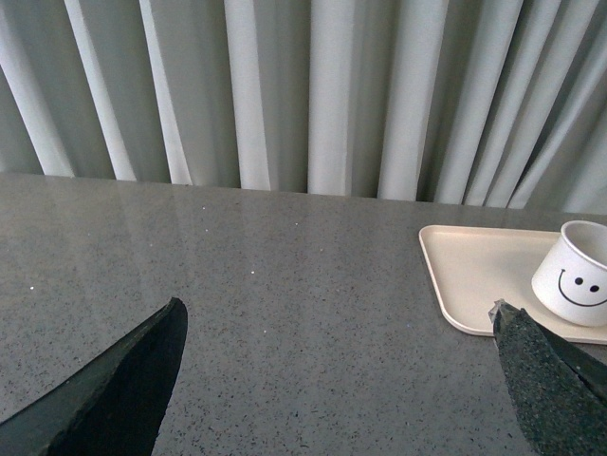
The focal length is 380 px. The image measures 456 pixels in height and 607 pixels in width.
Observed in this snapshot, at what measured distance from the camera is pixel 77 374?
0.070 meters

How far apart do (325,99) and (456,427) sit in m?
0.486

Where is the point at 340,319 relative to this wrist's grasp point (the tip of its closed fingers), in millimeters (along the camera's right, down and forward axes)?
(34, 76, 327)

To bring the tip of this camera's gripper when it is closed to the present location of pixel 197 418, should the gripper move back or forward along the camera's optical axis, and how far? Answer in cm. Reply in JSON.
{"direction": "forward", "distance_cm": 22.1}

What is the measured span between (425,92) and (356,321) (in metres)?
0.376

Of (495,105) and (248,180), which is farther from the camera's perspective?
(248,180)

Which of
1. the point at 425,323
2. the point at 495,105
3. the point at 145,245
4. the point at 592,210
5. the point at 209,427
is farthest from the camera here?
the point at 592,210

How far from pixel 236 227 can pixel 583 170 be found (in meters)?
0.596

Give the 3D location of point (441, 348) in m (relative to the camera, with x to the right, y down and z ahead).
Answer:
(0.145, 0.120, 0.394)

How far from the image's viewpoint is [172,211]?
2.111ft

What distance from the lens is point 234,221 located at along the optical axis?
615 millimetres

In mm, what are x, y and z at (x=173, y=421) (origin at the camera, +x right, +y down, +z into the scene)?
(-111, 160, 320)

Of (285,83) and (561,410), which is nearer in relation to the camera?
(561,410)

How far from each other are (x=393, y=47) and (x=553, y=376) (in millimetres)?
602

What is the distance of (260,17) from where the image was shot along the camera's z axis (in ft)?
1.777

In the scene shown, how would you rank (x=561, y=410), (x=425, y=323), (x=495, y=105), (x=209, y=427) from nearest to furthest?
(x=561, y=410) → (x=209, y=427) → (x=425, y=323) → (x=495, y=105)

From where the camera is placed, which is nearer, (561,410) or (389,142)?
(561,410)

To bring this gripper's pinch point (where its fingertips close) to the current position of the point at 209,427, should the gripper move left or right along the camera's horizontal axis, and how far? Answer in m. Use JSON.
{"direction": "left", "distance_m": 0.088}

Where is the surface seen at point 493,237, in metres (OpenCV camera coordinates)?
(0.295, 0.007, 0.583)

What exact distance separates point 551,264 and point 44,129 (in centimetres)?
83.8

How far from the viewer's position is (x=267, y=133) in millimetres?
651

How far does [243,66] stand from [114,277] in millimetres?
364

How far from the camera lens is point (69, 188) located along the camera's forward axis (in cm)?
71.5

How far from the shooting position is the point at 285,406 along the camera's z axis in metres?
0.335

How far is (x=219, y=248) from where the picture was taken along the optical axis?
54.8 centimetres

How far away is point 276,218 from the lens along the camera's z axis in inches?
24.67

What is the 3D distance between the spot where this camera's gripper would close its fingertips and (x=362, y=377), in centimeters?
29.0
